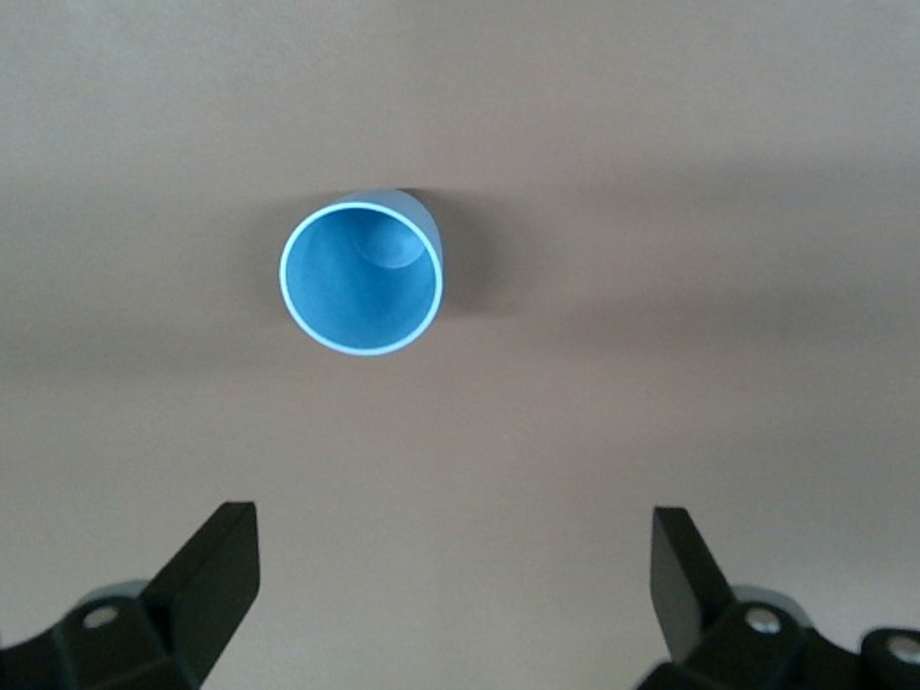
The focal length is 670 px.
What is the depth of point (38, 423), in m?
0.457
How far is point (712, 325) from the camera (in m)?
0.448
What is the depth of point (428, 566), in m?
0.500
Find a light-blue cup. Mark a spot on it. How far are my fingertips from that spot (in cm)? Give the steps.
Where the fingertips would meet: at (460, 520), depth ≈ 16.4 cm
Light-blue cup: at (364, 257), depth ≈ 42.7 cm
Forward = object depth − fingertip depth = 42.7 − 16.4 = 26.3 cm
Right of the fingertips ≈ -7.8 cm
Down from the fingertips ≈ -7.2 cm
Total distance = √(forward² + right² + down²) = √(26.3² + (-7.8)² + (-7.2)²) = 28.4 cm
